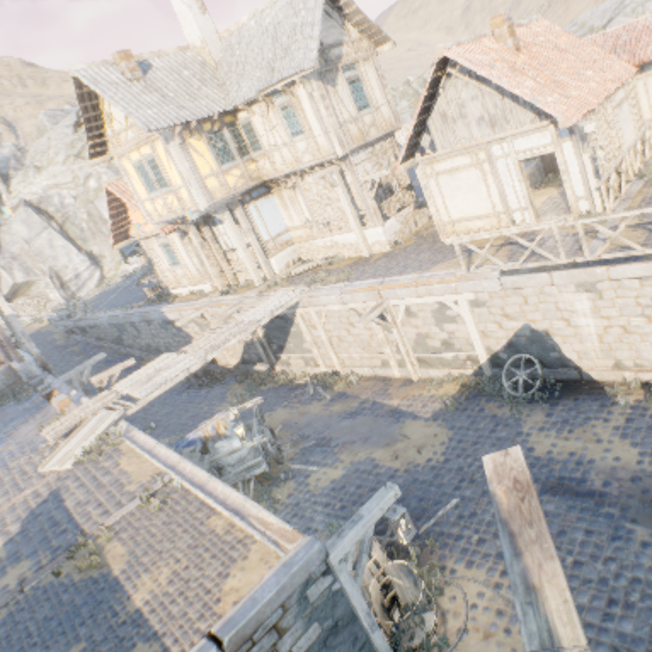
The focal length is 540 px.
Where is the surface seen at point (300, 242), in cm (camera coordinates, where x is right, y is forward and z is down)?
(-95, 2403, -373)

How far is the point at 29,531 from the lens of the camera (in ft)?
41.4

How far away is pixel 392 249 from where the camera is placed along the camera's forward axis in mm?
20796

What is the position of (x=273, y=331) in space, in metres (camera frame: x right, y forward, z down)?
(-1.90, 22.24, 0.09)

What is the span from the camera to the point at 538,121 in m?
14.3

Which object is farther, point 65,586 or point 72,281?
point 72,281

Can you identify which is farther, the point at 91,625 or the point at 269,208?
the point at 269,208

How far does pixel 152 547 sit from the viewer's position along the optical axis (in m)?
10.1

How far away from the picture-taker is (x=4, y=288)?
187ft

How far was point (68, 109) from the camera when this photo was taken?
233 ft

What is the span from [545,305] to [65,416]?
46.4 ft

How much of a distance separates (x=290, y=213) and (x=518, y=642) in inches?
722

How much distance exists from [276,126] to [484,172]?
845 cm

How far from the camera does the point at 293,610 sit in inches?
318

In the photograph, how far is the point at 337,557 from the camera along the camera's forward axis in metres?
8.38

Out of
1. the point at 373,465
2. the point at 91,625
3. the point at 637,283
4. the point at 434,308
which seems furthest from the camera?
the point at 434,308

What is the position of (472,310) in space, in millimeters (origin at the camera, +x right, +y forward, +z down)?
(4249, 15137, -471)

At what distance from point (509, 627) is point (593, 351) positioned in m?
7.03

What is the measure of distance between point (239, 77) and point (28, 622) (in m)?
18.1

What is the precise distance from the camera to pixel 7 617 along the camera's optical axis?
33.6ft

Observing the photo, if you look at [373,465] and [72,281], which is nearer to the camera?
[373,465]

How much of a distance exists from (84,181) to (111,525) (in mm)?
54904

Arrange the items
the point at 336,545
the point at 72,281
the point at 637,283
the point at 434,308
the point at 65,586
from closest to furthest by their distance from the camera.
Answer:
the point at 336,545 → the point at 65,586 → the point at 637,283 → the point at 434,308 → the point at 72,281
